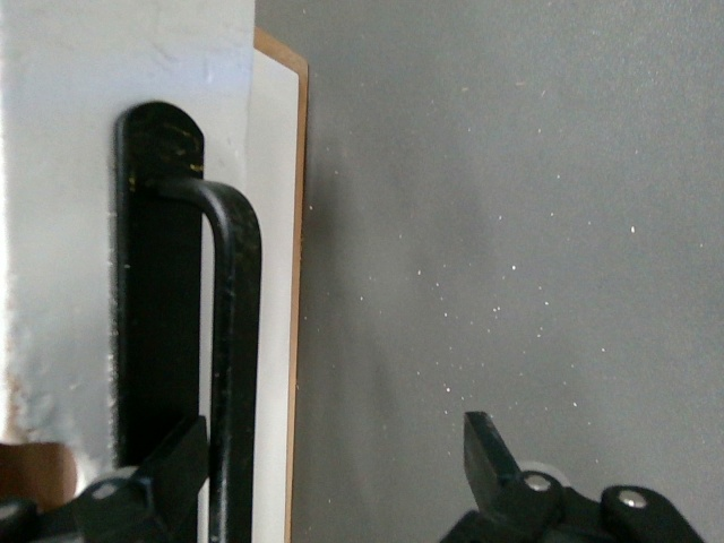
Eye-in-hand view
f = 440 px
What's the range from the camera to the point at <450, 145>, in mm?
250 mm.
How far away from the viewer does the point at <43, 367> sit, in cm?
12.3 cm.
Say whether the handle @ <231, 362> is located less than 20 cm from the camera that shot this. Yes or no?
Yes.
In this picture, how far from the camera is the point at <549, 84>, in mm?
226 mm.
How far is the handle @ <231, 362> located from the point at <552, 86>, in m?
0.208 m.
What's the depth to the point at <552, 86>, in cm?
22.5 cm.
